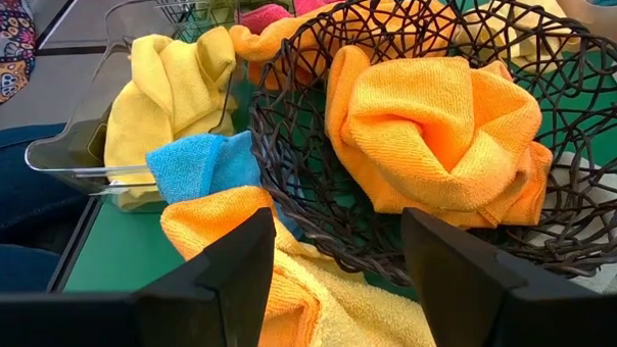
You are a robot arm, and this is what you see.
In three-dimensional space, how far apart are the towels at pixel 430,130 and the spot at 325,166? Give it in mm. Answer in a sentence.
=> The towels at pixel 430,130 and the spot at 325,166 are 136 mm apart.
Please give distance of the spot at 445,323 from the spot at 495,25. Give it in mm. Answer in a sentence.
=> The spot at 445,323 and the spot at 495,25 sit about 364 mm from each other.
distance camera the spot at 445,323
Give it in mm. Answer in a sentence.
=> Seen from the camera, the spot at 445,323 lies at a depth of 82 mm.
So how far away from us is the spot at 325,166 in this picture? Give it in mm. Answer in a sentence.
=> From the lens, the spot at 325,166 is about 360 mm away.
Can you see whether the towels at pixel 430,130 or the spot at 348,336 is farther from the camera? Answer in a sentence.
=> Of the towels at pixel 430,130 and the spot at 348,336, the one sitting further away is the towels at pixel 430,130.
Which sits further from the lens, the spot at 115,18 or the spot at 446,105? Answer in a sentence.
=> Of the pair the spot at 446,105 and the spot at 115,18, the one farther out is the spot at 115,18.
Taking 160 mm as the threshold, is the spot at 533,72 beyond it from the camera? (Y/N)
=> Y.
Next, the distance between the spot at 533,72 and the spot at 348,336. Give it in mm. Answer in a sentence.
=> A string stretched from the spot at 533,72 to the spot at 348,336 would measure 341 mm.
